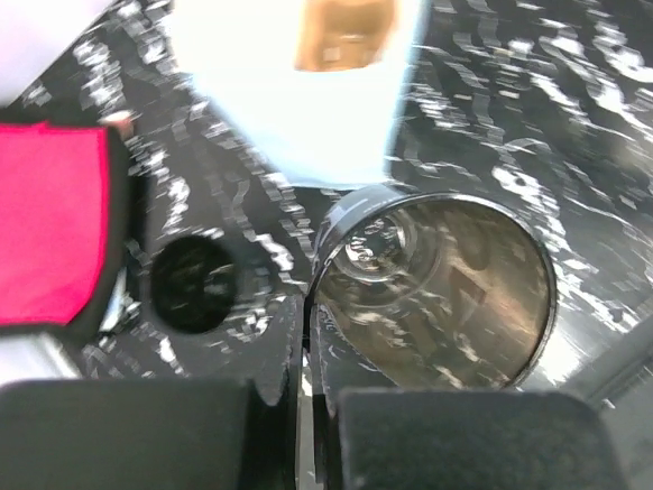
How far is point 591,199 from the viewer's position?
18.16 inches

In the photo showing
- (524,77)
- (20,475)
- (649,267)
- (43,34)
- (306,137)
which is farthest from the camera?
(43,34)

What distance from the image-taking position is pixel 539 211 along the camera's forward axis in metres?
0.468

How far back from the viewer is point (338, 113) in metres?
0.284

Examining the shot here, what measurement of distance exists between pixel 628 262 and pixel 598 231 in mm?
43

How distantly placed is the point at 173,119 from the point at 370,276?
412mm

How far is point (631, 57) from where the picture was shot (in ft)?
1.544

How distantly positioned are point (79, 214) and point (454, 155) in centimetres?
43.7

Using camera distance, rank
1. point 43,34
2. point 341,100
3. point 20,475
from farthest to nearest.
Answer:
1. point 43,34
2. point 341,100
3. point 20,475

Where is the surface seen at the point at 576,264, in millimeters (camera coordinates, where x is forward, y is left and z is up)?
(457, -259, -20)

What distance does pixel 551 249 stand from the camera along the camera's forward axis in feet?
1.518

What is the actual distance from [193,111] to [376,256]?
0.396 meters

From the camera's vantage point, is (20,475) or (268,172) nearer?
(20,475)

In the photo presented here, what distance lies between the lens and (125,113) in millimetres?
554

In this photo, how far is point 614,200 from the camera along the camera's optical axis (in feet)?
1.504

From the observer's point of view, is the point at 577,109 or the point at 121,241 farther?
the point at 121,241

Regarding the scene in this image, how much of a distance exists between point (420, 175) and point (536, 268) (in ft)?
1.133

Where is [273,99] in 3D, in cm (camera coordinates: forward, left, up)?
(27.2, 3.3, 9.0)

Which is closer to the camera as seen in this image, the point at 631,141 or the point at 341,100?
the point at 341,100

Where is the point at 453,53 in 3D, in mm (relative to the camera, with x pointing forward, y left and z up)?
(500, -144, 217)

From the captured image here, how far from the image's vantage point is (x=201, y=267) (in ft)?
1.456

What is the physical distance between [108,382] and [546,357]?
497 mm

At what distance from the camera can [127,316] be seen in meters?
0.525
